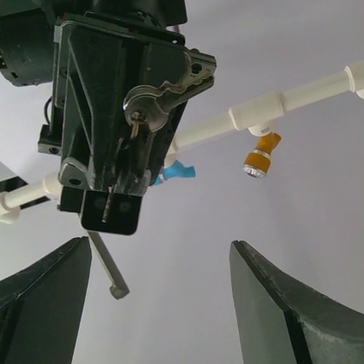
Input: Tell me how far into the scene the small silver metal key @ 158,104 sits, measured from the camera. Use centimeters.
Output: Approx. 14.2 centimeters.
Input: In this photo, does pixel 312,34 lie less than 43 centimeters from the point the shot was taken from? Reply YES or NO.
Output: NO.
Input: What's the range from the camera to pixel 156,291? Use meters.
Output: Approx. 0.764 meters.
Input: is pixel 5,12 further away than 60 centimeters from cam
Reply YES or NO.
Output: NO.
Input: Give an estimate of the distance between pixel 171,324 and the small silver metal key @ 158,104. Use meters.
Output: Approx. 0.650 meters.
